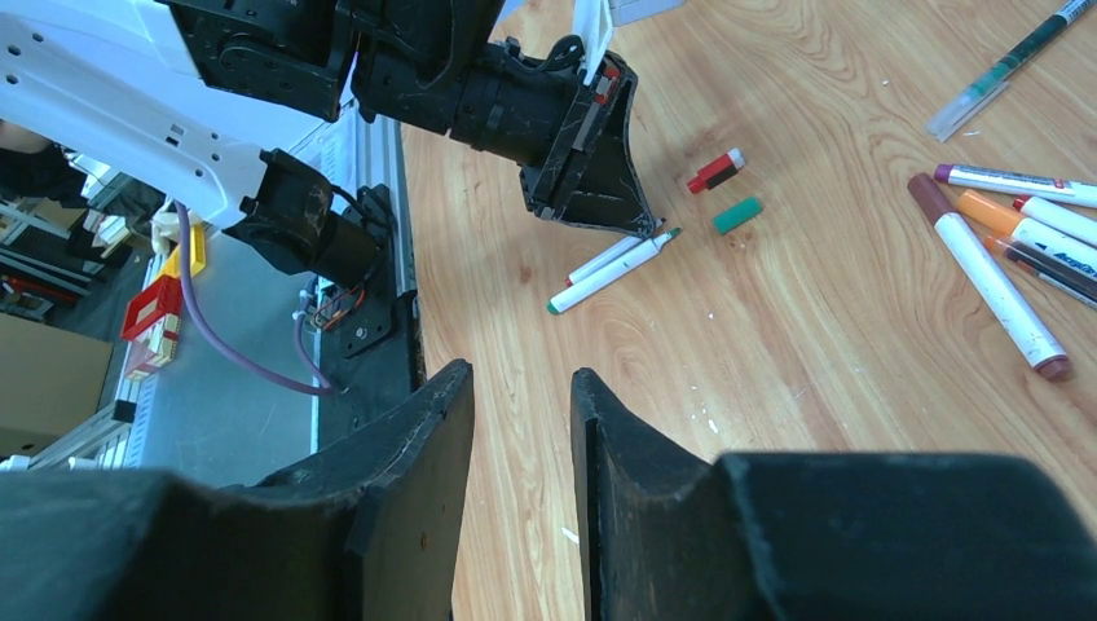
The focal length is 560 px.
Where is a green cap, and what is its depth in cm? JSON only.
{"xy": [748, 207], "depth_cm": 35.9}
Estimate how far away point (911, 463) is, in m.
0.035
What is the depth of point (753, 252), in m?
0.355
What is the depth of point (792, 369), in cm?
31.4
